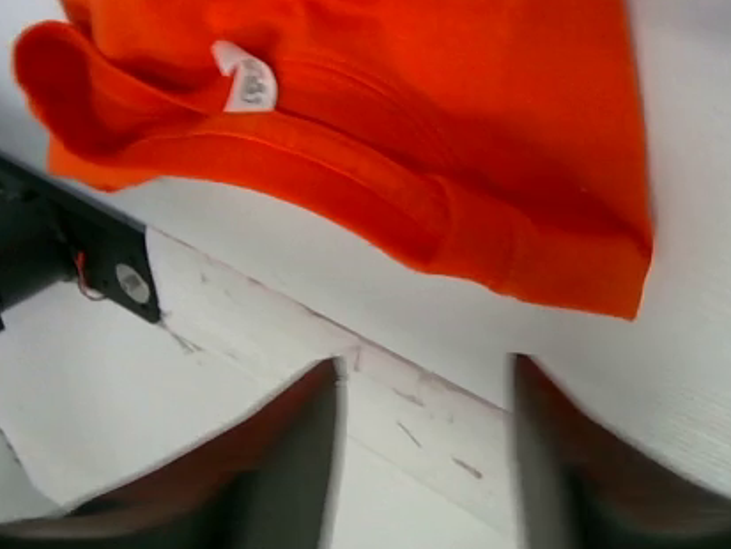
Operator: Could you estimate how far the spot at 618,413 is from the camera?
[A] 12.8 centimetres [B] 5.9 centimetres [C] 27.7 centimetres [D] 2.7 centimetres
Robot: C
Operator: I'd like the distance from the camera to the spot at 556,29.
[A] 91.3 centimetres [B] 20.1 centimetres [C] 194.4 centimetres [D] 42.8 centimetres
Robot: B
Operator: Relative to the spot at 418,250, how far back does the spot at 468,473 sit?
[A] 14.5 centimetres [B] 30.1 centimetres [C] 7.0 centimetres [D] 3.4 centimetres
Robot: A
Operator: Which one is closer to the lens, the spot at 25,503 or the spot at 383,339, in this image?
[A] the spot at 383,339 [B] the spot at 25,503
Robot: A
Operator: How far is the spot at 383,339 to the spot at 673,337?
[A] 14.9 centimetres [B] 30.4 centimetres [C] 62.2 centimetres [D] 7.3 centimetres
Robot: A
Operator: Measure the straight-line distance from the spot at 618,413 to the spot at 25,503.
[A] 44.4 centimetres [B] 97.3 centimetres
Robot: B
